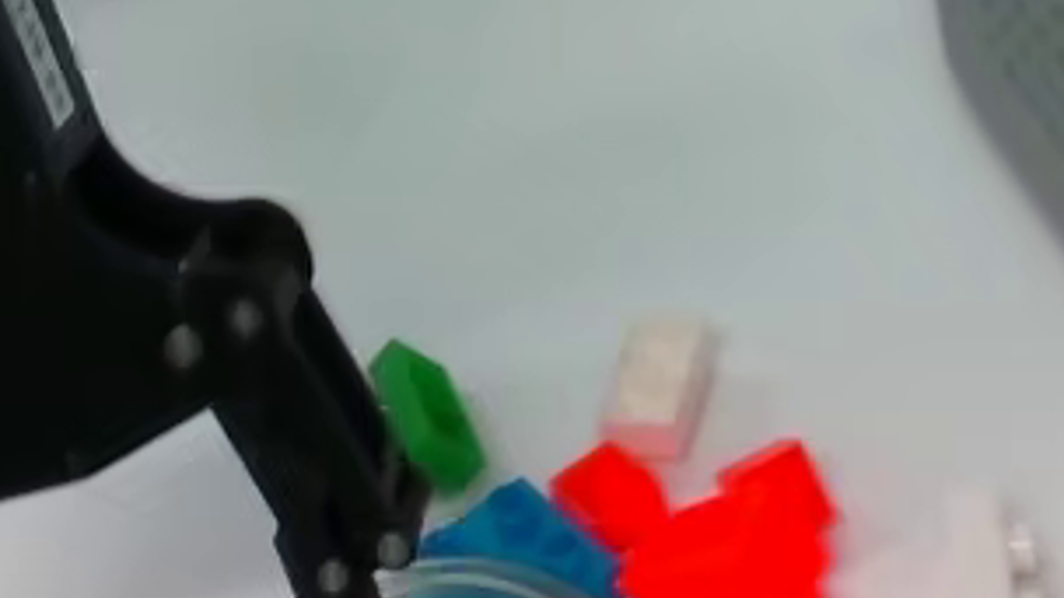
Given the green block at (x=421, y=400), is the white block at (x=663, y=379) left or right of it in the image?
right
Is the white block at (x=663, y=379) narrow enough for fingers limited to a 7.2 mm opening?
no
